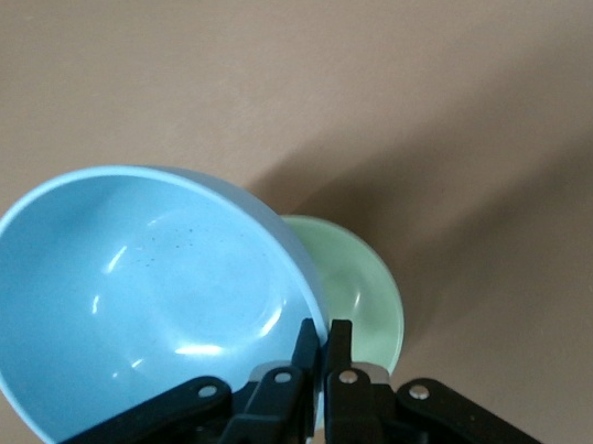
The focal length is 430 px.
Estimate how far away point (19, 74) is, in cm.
29.7
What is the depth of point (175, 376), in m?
0.203
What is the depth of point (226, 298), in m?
0.198
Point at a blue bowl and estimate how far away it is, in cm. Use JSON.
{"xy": [147, 279], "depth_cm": 19.2}
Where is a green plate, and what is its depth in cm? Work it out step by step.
Location: (357, 283)
Edge pixels: (325, 220), (394, 368)
Size in pixels = sqrt((394 - 325)^2 + (368 - 220)^2) = 163 px
True size ≈ 10.5 cm
Distance = focal length * true size / size in pixels = 430 * 10.5 / 163 = 27.7 cm
